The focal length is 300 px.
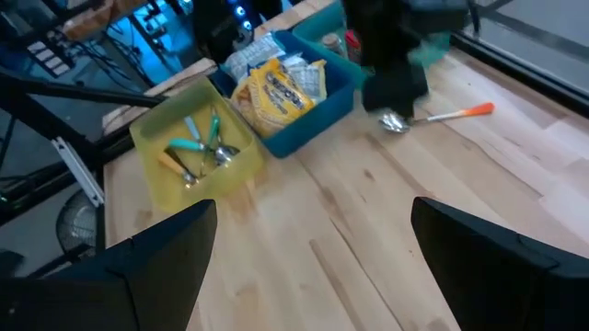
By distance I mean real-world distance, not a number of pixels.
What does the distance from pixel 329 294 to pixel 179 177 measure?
35.2 cm

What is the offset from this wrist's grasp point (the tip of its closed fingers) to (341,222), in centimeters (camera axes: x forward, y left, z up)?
(31.1, -5.8, -6.4)

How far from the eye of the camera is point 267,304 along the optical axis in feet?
1.269

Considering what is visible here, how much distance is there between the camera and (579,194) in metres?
0.348

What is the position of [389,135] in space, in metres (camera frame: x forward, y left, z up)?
(0.477, -0.154, 0.044)

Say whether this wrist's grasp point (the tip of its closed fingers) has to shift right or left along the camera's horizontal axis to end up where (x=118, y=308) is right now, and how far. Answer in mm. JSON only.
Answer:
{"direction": "left", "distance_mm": 44}

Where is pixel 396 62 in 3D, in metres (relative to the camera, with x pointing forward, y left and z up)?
(0.310, -0.107, 0.104)

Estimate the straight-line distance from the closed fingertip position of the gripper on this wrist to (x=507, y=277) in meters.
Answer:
0.057

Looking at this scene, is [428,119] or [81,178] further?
[81,178]

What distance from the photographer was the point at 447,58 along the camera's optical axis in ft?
1.738

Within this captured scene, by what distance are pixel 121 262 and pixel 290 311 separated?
35.4 cm

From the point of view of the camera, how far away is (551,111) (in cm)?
41.4

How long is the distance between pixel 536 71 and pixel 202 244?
0.543 metres

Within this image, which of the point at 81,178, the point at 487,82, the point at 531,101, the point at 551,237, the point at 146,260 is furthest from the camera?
the point at 81,178

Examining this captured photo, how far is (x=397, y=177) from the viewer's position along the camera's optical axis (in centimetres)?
43.2

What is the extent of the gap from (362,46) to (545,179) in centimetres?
28.3

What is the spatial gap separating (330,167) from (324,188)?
0.127ft

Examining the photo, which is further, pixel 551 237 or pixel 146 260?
pixel 551 237

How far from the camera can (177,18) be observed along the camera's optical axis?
2590mm

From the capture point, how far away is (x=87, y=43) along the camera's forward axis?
1.479 m

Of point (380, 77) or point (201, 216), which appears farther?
point (380, 77)

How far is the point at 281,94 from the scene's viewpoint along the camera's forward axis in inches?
18.62

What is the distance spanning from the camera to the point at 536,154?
0.389 metres

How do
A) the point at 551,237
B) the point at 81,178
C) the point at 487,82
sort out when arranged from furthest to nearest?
the point at 81,178, the point at 487,82, the point at 551,237

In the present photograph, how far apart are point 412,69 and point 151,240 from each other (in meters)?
0.279

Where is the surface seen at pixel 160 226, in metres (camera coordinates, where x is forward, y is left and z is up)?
(0.082, 0.036, -0.017)

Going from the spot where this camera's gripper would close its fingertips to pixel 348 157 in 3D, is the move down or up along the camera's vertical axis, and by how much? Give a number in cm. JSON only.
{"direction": "up", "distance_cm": 2.7}
